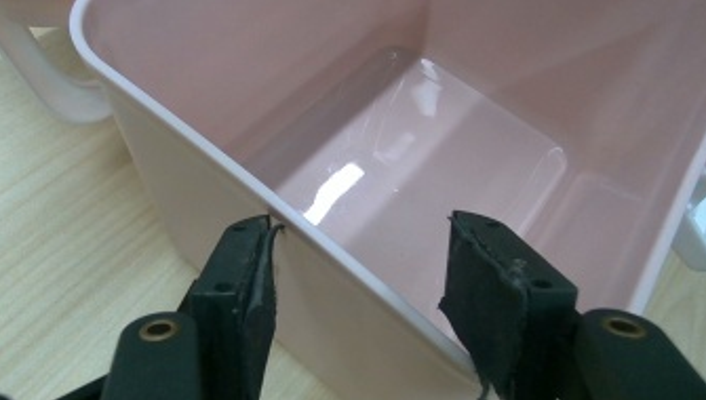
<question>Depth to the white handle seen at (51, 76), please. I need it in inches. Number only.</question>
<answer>7</answer>
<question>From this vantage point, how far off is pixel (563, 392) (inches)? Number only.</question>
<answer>3</answer>
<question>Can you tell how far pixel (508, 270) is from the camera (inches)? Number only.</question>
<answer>3</answer>
